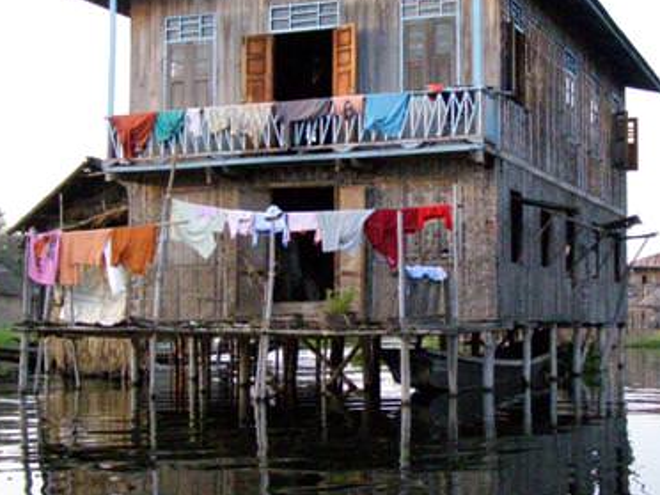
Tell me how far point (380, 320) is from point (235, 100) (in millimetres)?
4587

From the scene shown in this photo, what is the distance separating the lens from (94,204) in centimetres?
2574

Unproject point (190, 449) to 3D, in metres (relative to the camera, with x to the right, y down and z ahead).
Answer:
(-1.60, 2.32, 13.13)

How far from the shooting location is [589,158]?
24862 mm

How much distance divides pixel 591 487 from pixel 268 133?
29.5ft

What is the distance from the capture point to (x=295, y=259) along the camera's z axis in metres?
20.3

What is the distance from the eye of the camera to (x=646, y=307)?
56840 mm

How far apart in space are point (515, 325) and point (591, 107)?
8146mm

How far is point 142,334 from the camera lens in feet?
55.1

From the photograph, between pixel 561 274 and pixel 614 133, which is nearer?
pixel 561 274

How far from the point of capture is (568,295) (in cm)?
2348

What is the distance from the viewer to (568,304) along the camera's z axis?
23479 millimetres

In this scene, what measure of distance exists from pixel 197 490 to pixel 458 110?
28.2 ft

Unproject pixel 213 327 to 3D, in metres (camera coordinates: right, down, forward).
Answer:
(-1.71, 1.17, 16.85)

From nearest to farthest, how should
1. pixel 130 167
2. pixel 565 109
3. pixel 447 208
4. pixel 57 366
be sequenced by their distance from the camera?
pixel 447 208, pixel 130 167, pixel 565 109, pixel 57 366

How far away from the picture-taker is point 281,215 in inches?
649

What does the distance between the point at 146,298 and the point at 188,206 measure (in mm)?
3275

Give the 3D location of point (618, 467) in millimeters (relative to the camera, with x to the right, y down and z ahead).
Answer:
(2992, 2284, 11957)

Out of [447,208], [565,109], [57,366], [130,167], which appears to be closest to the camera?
[447,208]

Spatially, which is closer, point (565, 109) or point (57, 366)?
point (565, 109)

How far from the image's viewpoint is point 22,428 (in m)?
15.7

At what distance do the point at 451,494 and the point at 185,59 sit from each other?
11.6m

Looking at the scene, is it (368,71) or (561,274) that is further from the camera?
(561,274)
